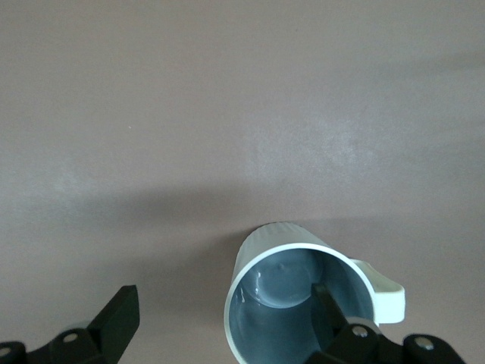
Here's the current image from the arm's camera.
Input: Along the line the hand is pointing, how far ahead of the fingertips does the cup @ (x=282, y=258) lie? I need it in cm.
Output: roughly 7.5 cm
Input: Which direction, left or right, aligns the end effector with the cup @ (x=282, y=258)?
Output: right
